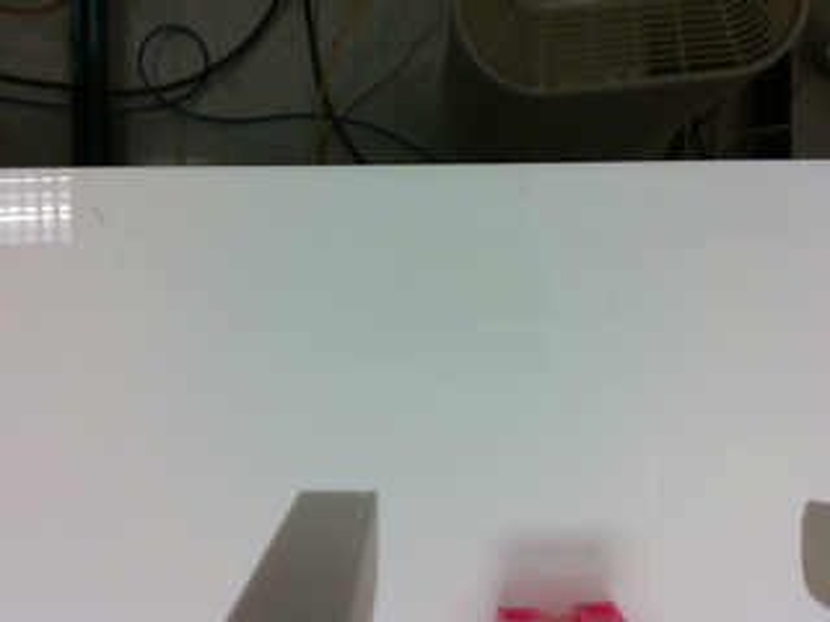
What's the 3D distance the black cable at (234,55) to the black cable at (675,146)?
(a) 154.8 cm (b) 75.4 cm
(b)

